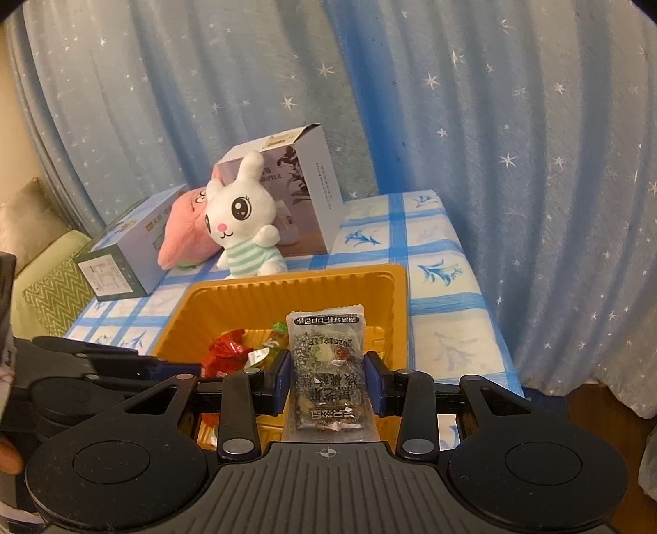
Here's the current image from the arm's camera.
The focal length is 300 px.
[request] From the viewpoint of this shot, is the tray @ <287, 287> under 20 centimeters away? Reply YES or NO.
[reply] NO
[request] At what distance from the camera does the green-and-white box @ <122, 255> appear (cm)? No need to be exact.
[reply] 48
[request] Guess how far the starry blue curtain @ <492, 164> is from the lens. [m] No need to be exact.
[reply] 0.47
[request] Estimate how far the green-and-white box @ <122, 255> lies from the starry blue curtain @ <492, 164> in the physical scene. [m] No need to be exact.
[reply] 0.70
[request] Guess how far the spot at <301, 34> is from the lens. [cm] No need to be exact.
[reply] 41
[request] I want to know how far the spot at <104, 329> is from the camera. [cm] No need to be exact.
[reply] 49
